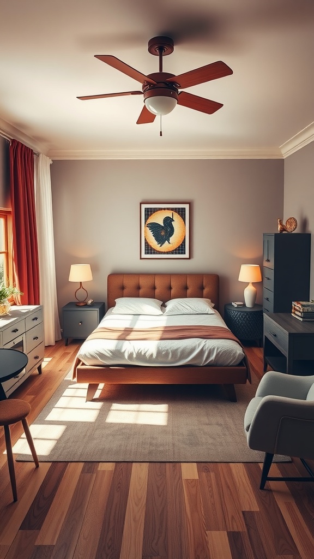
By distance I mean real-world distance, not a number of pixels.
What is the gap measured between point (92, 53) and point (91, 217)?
3.01 meters

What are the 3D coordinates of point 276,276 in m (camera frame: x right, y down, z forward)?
(1.31, -0.03, 4.43)

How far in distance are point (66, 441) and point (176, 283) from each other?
2.89 metres

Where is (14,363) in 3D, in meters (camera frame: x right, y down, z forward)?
(-0.82, 0.48, 2.31)

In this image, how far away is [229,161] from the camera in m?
5.29

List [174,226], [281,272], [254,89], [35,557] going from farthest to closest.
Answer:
1. [174,226]
2. [281,272]
3. [254,89]
4. [35,557]

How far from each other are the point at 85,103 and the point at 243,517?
320 cm

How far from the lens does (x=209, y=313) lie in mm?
4742

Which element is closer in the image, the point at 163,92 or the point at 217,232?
the point at 163,92

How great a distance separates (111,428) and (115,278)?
2624mm

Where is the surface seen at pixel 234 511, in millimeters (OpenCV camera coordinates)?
(397, 1191, 2072)

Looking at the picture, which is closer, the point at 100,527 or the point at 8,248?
the point at 100,527

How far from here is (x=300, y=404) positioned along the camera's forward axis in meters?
2.07

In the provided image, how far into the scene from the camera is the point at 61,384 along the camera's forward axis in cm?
389

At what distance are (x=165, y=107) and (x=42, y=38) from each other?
800 mm

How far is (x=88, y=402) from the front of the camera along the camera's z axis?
345cm

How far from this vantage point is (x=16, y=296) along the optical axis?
422cm

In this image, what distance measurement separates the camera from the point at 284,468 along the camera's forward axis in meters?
2.49

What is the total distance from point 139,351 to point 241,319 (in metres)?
1.91

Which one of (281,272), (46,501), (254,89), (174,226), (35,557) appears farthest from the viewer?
(174,226)

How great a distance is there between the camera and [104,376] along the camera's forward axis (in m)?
3.46

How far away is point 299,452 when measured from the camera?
6.91 feet
